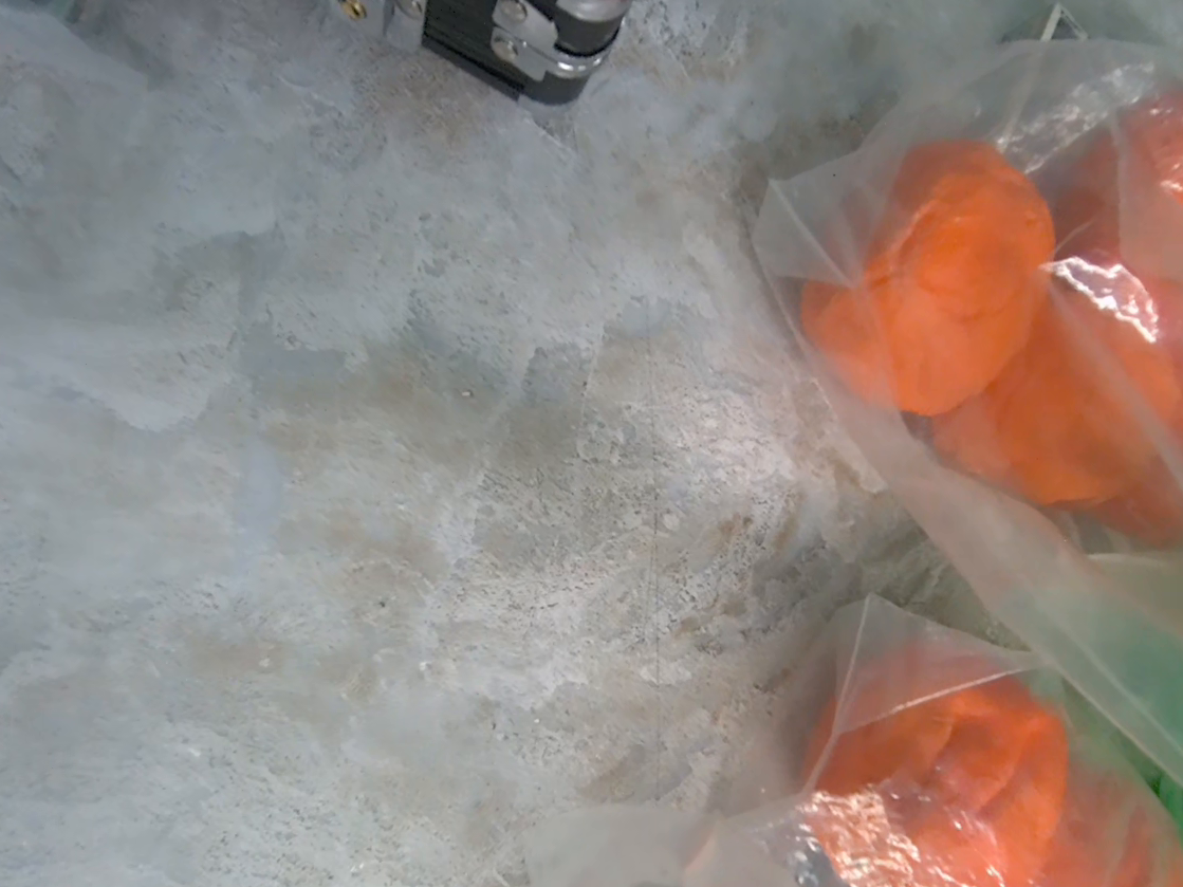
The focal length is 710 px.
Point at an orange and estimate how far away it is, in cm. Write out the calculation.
Position in the image: (917, 336)
Edges: (876, 233), (1020, 344)
Apparent size = √((1020 − 876)² + (344 − 233)²) = 182 px
Physical size ≈ 4.9 cm
Depth = focal length × physical size / apparent size = 710 × 4.9 / 182 = 19.1 cm
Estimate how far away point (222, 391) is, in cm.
17.4
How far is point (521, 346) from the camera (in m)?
0.199
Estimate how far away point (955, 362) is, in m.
0.188
